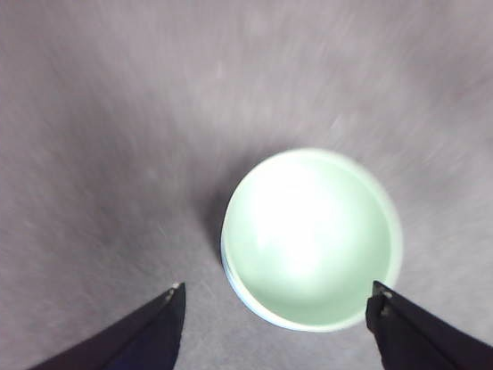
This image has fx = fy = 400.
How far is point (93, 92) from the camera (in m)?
0.390
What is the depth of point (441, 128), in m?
0.452
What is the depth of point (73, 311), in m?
0.336
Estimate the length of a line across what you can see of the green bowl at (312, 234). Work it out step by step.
Physical span ≈ 14.5 cm
Opposite edges: (311, 149), (311, 331)
Apparent span = 331 - 149 = 182 px
